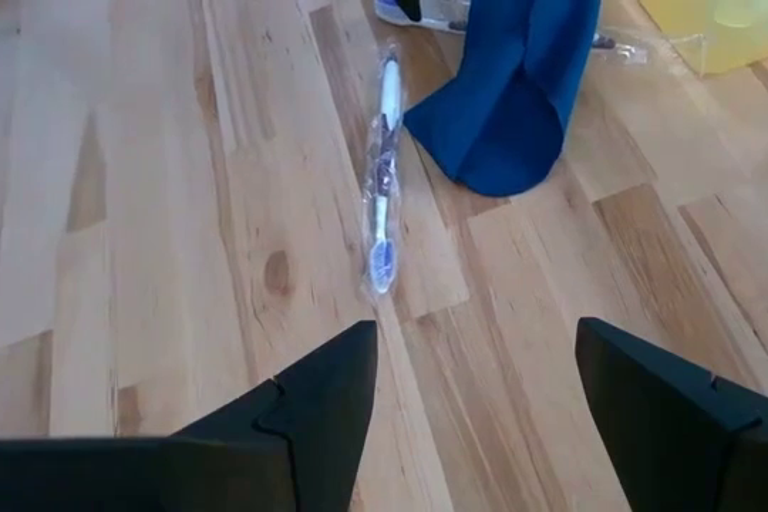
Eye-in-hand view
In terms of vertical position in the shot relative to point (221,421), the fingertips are further up.
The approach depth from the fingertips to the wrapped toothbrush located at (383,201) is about 191 millimeters.
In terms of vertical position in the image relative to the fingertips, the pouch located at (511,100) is further up.
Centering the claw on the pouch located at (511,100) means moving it 34 millimeters to the right and 46 millimeters up.
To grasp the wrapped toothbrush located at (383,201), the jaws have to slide left.
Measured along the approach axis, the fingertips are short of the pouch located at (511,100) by 219 millimeters.
